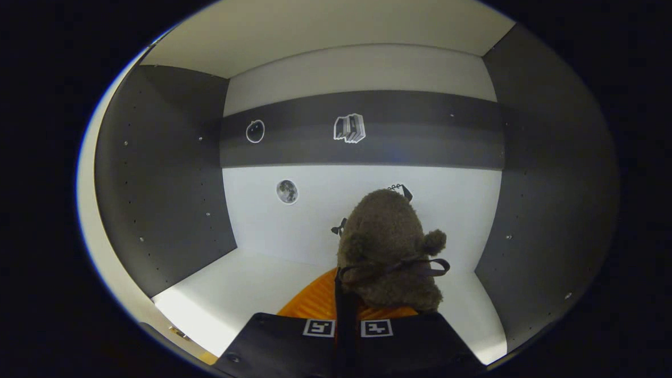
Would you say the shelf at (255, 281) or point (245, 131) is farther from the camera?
Farther: point (245, 131)
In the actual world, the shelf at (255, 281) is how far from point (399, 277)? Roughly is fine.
25 cm or so.
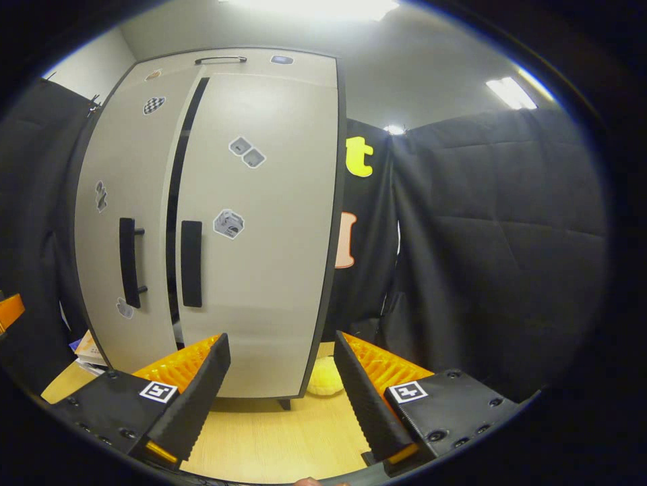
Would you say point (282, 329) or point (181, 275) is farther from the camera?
Farther: point (282, 329)
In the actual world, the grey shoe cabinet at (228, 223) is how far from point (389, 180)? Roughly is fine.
113 cm or so.
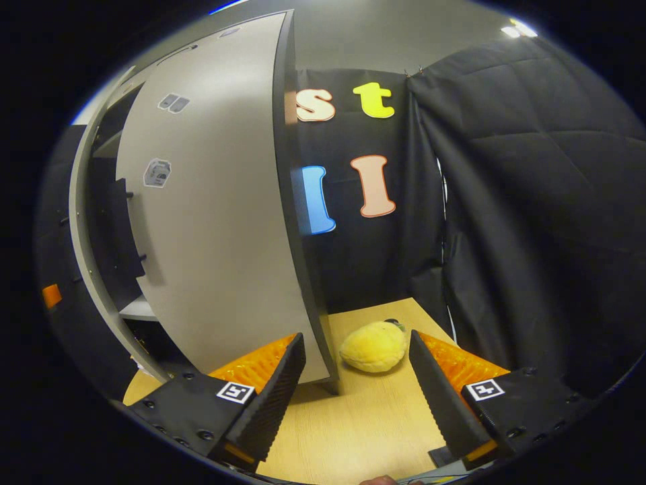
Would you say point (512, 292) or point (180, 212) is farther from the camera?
Farther: point (512, 292)
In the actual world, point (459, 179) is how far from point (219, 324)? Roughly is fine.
94 cm or so.
